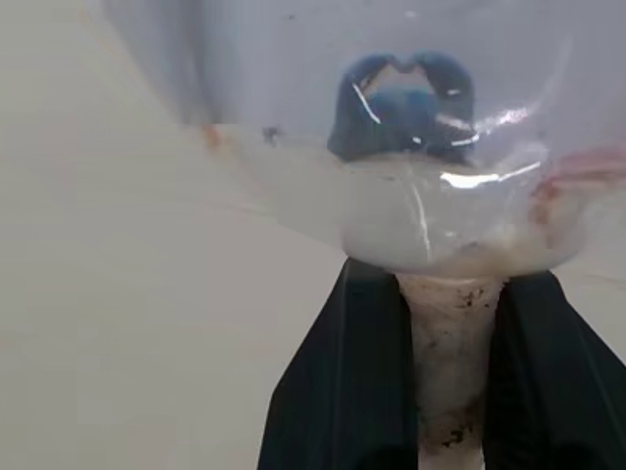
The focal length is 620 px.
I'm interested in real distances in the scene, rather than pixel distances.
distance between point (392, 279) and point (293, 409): 19 mm.
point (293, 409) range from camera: 64 mm.
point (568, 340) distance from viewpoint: 67 mm.
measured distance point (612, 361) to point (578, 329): 5 mm.
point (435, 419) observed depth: 78 mm.
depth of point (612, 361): 65 mm.
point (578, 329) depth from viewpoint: 68 mm.
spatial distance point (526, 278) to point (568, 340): 10 mm.
